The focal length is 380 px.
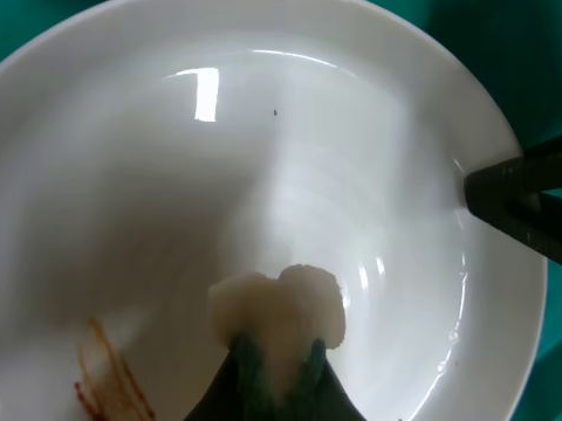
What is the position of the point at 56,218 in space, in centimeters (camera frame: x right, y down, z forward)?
(-6.2, 0.2, 10.3)

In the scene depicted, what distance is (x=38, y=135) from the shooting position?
96 millimetres

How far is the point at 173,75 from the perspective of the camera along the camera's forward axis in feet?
0.336

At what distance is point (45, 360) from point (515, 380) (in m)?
0.159

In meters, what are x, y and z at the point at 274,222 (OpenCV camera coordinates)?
(-0.002, 0.004, 0.117)

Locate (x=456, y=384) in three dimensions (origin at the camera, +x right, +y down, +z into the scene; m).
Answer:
(0.066, 0.065, 0.142)

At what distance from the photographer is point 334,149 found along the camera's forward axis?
4.63 inches

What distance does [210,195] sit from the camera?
0.111 metres

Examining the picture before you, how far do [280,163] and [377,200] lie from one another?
0.113 feet

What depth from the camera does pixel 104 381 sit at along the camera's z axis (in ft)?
0.372

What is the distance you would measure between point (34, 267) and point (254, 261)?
6.2 centimetres

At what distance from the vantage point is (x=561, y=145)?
0.100 meters

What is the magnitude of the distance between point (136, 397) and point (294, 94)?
10.4 cm

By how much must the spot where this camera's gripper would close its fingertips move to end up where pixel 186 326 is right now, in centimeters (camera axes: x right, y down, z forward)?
(-2.6, 0.2, 2.0)

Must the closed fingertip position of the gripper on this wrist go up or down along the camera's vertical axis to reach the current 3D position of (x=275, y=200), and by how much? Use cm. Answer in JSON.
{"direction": "up", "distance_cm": 3.7}

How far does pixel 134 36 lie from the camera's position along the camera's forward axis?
0.095 metres

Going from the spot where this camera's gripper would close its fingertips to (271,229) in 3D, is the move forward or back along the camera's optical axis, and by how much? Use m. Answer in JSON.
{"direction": "forward", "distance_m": 0.022}

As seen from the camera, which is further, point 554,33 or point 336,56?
point 554,33

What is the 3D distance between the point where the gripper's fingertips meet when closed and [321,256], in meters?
0.037

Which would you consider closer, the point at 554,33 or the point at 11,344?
the point at 11,344

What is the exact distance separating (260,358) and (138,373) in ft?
0.198

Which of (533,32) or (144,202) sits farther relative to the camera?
(533,32)

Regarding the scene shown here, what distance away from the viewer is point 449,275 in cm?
13.4

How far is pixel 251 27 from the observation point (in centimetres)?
10.3

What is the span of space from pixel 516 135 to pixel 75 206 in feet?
0.479
